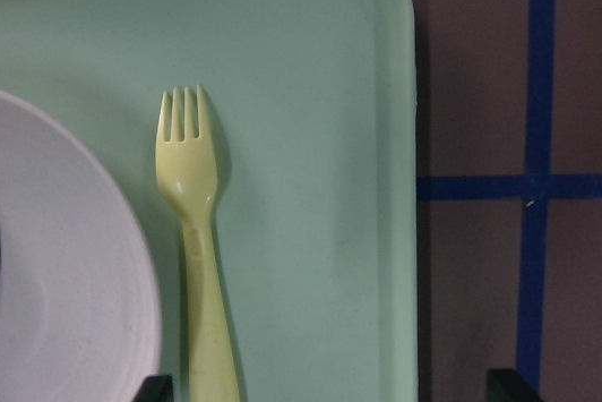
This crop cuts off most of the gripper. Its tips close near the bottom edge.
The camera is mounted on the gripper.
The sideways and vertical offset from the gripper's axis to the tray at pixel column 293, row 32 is 1.0 cm left and 11.9 cm up.
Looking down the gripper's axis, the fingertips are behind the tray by 7.1 cm.
